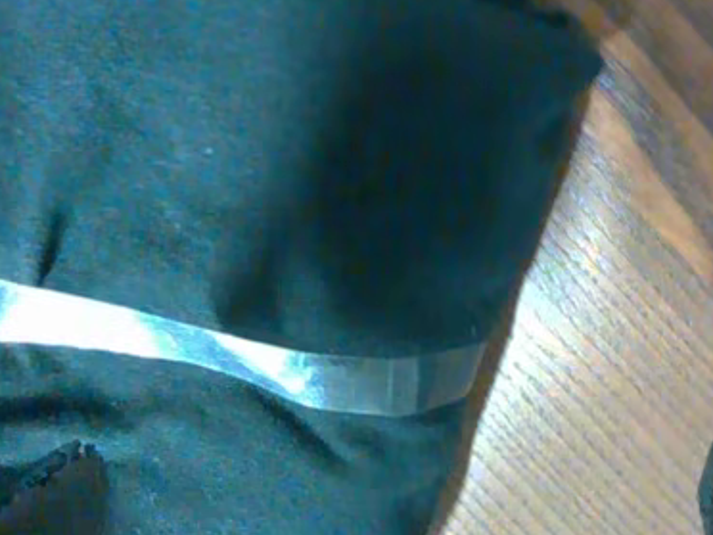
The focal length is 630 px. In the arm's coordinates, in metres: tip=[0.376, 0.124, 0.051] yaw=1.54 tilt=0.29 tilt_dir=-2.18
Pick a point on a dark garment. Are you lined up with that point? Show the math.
Dark garment: pixel (213, 125)
Spot straight below the gripper: (428, 365)
Gap right in the picture ≈ -0.040 m
Gap up in the picture ≈ 0.049 m
Picture right, in the arm's axes = (cos(yaw), sin(yaw)) = (cos(1.54), sin(1.54)) = (0.031, 1.000)
Picture up, in the arm's axes = (-sin(yaw), cos(yaw)) = (-1.000, 0.031)
Move = gap right × picture right + gap up × picture up = -0.040 × (0.031, 1.000) + 0.049 × (-1.000, 0.031) = (-0.050, -0.038) m
Goal = tip + move = (0.376, 0.124) + (-0.050, -0.038) = (0.326, 0.086) m
Distance to move = √((-0.050)² + (-0.038)²) = 0.063 m
Lined up (within 0.02 m)? 0.063 ≥ 0.02, so no
